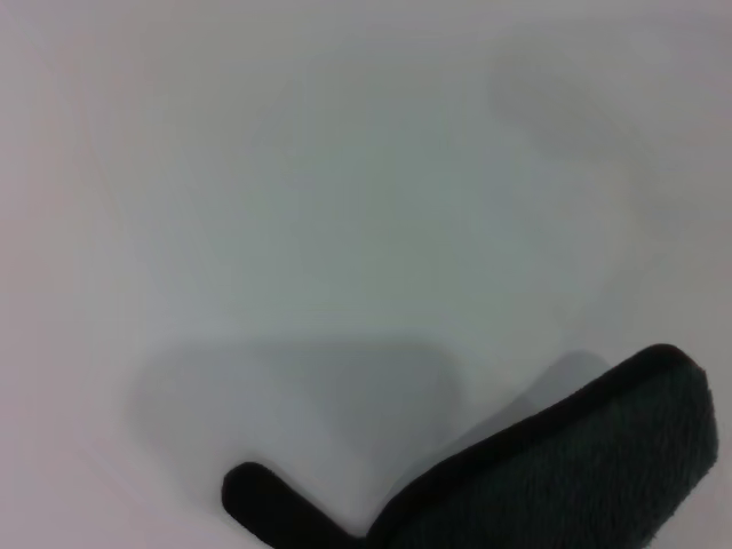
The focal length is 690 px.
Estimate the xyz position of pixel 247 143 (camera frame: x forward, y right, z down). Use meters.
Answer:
(0.263, -0.042, -0.051)

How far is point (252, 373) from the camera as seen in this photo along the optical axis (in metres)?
0.231

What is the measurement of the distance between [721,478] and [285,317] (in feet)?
0.485

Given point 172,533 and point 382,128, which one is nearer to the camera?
point 172,533

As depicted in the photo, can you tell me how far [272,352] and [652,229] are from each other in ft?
0.463

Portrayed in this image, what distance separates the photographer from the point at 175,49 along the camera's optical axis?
27.9 centimetres

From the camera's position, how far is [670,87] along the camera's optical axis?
0.273 metres

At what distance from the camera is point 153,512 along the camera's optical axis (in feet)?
0.706

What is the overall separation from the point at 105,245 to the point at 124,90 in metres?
0.065

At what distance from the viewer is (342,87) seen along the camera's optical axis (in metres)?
0.273

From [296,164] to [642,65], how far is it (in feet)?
0.465

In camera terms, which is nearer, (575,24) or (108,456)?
(108,456)

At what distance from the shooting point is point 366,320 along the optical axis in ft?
0.780

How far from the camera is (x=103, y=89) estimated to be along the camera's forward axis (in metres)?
0.272

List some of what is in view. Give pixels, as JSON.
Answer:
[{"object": "rag", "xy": [572, 480]}]

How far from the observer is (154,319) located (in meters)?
0.238

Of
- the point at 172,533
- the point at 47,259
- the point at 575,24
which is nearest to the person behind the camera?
the point at 172,533

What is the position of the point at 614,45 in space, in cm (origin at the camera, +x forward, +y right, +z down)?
(28.0, 10.2, -9.3)
